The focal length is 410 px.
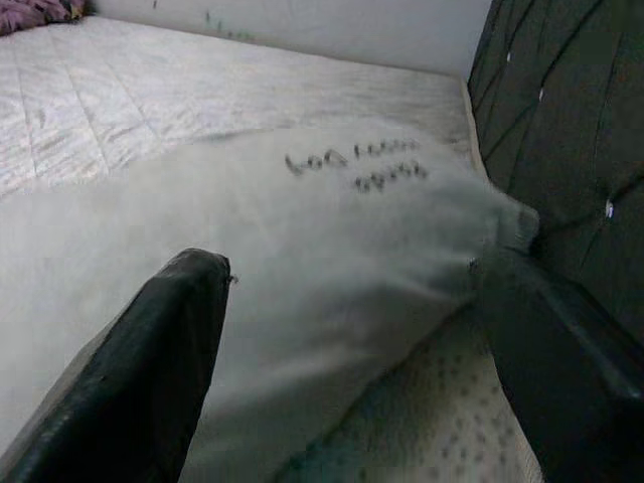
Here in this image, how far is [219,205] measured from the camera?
299 millimetres

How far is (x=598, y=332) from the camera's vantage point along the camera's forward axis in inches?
2.54

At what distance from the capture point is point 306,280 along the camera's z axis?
0.28m

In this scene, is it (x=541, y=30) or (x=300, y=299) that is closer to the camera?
(x=300, y=299)

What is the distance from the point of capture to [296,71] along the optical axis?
1110mm

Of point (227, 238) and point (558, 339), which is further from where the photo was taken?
point (227, 238)

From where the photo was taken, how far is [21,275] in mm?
242

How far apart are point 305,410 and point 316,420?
0.02 meters

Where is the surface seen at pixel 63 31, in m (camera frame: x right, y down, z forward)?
(-0.771, -0.608, 1.186)

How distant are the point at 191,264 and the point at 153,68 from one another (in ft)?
3.59

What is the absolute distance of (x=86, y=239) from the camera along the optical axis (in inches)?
10.32

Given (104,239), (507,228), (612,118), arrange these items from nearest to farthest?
(104,239)
(612,118)
(507,228)

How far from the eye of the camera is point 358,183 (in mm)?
352

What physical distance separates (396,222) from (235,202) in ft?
0.44

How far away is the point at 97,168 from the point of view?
24.94 inches

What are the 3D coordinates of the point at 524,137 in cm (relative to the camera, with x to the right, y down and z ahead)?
(27.4, -14.1, 56.6)

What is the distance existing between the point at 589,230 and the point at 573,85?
198mm

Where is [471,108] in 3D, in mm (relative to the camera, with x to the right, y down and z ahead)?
(351, -319, 993)

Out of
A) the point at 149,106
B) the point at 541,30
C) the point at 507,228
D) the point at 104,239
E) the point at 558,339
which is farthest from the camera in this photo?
the point at 149,106

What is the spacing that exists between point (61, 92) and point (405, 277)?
87.5cm

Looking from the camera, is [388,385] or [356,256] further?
[388,385]

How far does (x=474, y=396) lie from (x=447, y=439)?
5.3 cm

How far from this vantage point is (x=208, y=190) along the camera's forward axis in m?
0.31
